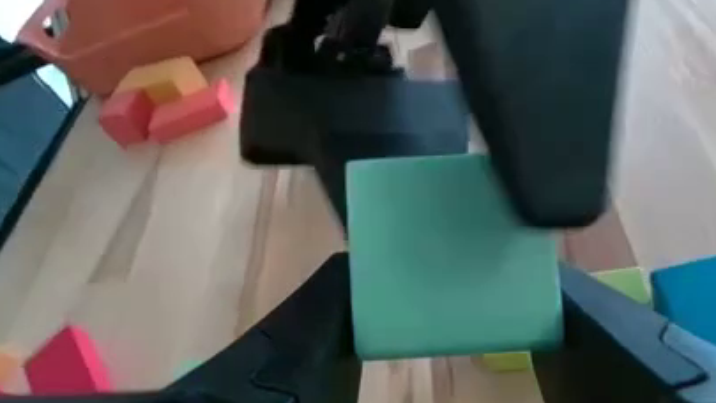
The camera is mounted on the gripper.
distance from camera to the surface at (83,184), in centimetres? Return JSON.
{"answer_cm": 44.5}
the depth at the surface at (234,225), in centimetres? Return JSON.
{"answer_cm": 33.9}
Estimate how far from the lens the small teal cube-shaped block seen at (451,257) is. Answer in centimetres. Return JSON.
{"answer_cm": 8.3}
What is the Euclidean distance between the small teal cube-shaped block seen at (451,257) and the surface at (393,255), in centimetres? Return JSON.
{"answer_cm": 0.8}
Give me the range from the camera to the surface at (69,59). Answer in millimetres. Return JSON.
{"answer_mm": 489}
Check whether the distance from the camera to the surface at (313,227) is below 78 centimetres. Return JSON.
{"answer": true}
